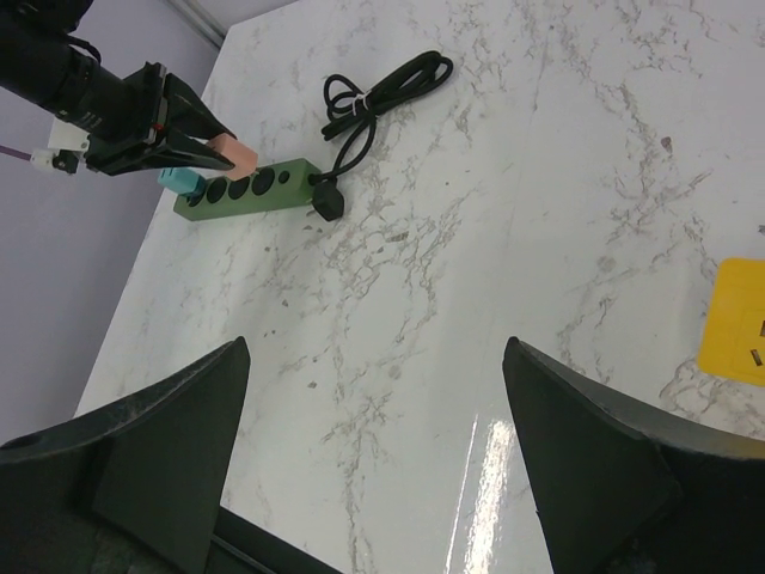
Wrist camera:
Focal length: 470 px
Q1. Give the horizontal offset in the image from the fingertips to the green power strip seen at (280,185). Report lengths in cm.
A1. 11 to the left

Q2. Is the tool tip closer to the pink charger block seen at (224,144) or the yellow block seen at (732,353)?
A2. yellow block

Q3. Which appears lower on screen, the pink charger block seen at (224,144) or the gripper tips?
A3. the gripper tips

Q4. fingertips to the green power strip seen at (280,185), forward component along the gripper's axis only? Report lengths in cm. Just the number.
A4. 36

